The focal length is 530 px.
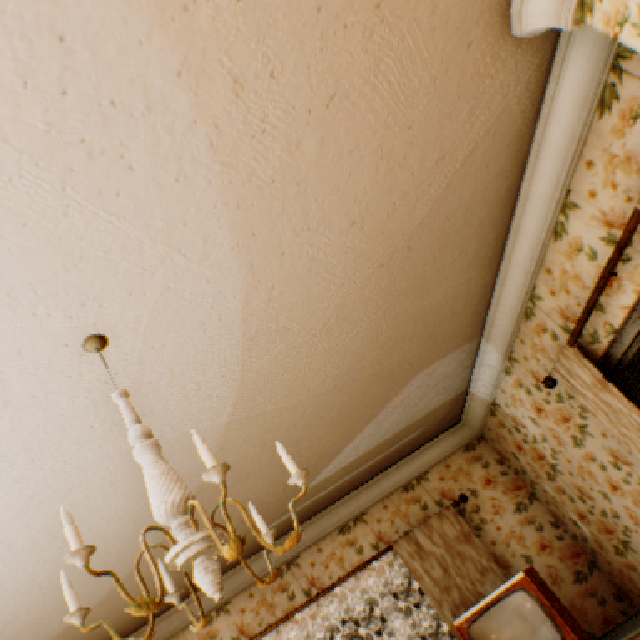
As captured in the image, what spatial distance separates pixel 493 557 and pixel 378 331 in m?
2.98

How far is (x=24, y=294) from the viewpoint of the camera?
1.95m

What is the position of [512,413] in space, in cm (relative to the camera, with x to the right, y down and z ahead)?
(177, 89, 485)

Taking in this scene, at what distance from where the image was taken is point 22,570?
310 centimetres

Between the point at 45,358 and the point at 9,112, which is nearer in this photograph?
the point at 9,112

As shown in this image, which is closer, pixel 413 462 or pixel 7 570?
pixel 7 570

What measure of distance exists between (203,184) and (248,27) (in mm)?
528

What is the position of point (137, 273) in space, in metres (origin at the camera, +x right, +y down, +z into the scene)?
(-0.72, -0.17, 2.16)

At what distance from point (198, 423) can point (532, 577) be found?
105 inches

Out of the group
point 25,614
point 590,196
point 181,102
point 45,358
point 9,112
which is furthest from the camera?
point 25,614

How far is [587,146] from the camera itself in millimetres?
2847

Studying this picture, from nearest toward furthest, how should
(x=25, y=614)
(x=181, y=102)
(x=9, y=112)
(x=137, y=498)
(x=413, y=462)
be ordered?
1. (x=9, y=112)
2. (x=181, y=102)
3. (x=137, y=498)
4. (x=25, y=614)
5. (x=413, y=462)

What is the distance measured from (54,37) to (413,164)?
1.58 metres

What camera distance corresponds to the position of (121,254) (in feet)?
6.79

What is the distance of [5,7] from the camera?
144 centimetres

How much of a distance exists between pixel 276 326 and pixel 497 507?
3643 millimetres

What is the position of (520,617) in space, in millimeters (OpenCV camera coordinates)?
(1414, 2099, 3501)

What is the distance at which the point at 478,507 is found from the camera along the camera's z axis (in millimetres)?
5261

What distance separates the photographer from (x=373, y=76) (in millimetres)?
2180

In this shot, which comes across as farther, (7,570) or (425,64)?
(7,570)

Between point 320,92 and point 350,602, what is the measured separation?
4559 mm

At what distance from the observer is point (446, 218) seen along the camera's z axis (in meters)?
3.06

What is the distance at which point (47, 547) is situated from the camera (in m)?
3.08
